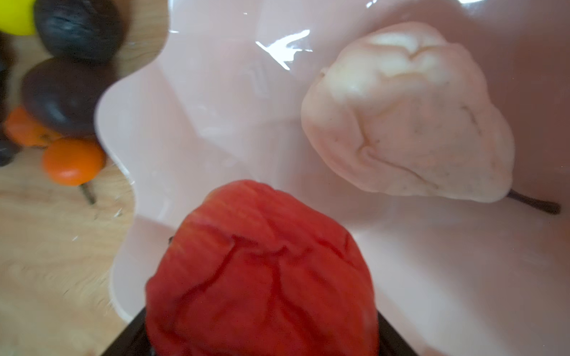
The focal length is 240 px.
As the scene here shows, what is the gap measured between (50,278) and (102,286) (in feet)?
0.266

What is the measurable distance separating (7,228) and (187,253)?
14.48 inches

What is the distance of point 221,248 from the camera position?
66 millimetres

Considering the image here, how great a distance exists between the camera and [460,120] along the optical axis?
0.089 metres

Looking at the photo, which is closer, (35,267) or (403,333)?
(403,333)

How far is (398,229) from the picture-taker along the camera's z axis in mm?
148

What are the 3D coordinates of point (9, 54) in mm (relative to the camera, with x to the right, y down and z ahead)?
(-337, -141, 250)

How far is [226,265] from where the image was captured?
6.5 centimetres

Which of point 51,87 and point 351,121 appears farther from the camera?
point 51,87

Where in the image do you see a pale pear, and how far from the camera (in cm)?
(407, 114), 8.9 cm

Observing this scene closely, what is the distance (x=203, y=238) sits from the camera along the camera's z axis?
68mm

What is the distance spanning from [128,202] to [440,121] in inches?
9.21

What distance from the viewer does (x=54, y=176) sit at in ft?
0.607

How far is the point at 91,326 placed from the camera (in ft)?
0.746

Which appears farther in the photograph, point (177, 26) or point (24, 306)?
point (24, 306)

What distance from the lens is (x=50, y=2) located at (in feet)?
0.498

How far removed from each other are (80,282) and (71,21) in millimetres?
227

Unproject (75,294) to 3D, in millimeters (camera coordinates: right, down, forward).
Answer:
(-215, 112, 232)

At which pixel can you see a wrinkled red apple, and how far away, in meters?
(258, 282), 0.063 meters
